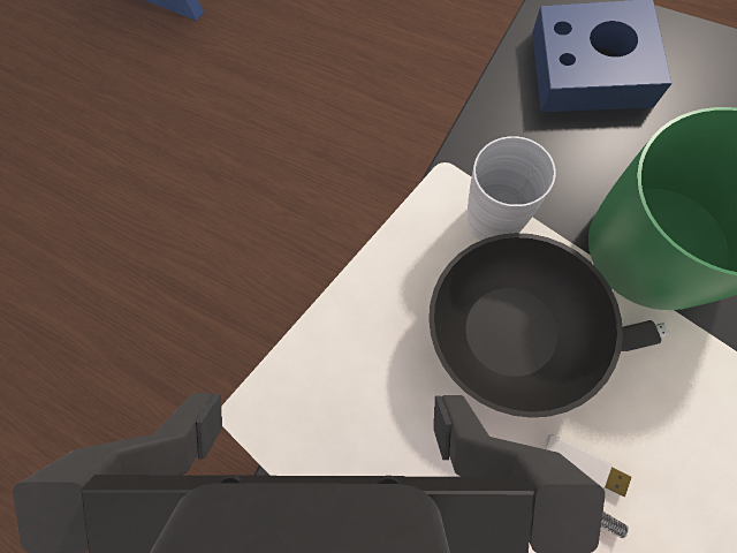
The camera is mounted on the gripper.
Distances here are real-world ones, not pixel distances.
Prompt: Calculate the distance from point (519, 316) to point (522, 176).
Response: 9 centimetres.

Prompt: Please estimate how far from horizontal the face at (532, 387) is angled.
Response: 43°.

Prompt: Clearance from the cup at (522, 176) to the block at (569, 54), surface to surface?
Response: 7 centimetres.

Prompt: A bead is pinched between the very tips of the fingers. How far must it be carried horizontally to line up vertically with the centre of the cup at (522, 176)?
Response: 16 centimetres.

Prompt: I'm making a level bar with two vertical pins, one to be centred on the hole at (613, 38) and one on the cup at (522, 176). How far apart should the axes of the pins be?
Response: 16 centimetres.

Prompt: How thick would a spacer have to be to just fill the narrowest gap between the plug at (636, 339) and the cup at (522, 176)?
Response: 8 centimetres.

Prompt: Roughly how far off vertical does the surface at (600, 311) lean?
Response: 20°.

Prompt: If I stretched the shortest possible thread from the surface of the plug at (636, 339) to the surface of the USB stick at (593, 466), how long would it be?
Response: 6 centimetres.

